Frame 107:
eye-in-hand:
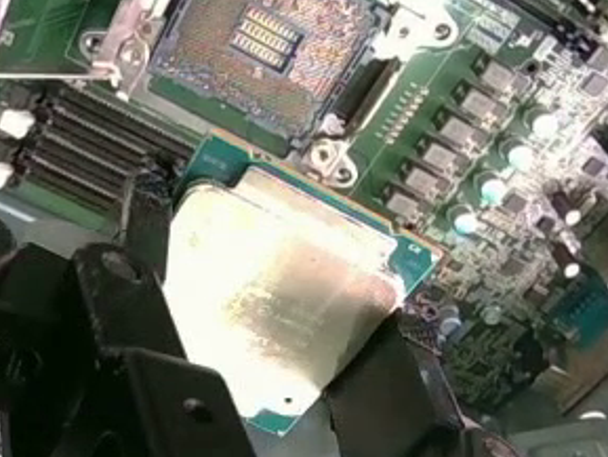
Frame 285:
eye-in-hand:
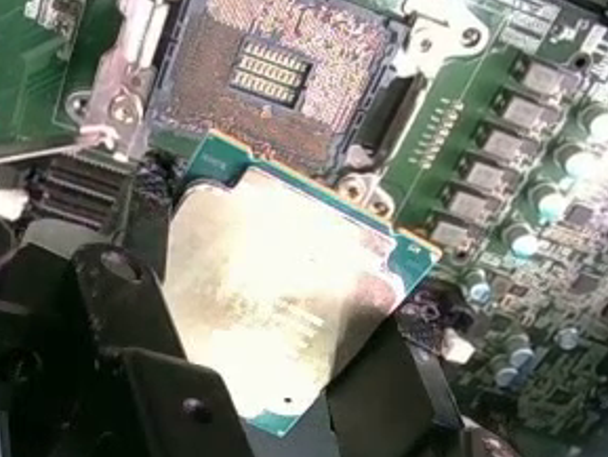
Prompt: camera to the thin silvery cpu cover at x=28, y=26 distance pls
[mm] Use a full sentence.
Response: Looking through the camera, the thin silvery cpu cover at x=28, y=26 is about 227 mm away.

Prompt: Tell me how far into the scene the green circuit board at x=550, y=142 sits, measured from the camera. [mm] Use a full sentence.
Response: Looking through the camera, the green circuit board at x=550, y=142 is about 256 mm away.

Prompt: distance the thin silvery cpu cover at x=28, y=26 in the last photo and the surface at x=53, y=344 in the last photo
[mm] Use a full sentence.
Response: The surface at x=53, y=344 in the last photo lies at a distance from the thin silvery cpu cover at x=28, y=26 in the last photo of about 147 mm.

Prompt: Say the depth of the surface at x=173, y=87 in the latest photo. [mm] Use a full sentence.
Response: The camera is separated from the surface at x=173, y=87 in the latest photo by 234 mm.

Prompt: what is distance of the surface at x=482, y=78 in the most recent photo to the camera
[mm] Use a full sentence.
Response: The z-distance from the camera to the surface at x=482, y=78 in the most recent photo is 244 mm.

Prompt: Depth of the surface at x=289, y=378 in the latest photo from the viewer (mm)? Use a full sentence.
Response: The range from the camera to the surface at x=289, y=378 in the latest photo is 153 mm.

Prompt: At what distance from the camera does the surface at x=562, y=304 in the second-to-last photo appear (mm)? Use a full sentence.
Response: The camera is separated from the surface at x=562, y=304 in the second-to-last photo by 326 mm.

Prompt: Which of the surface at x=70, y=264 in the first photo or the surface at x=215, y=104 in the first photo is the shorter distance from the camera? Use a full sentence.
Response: Looking at the surface at x=70, y=264 in the first photo and the surface at x=215, y=104 in the first photo, the camera sits closer to the surface at x=70, y=264 in the first photo.

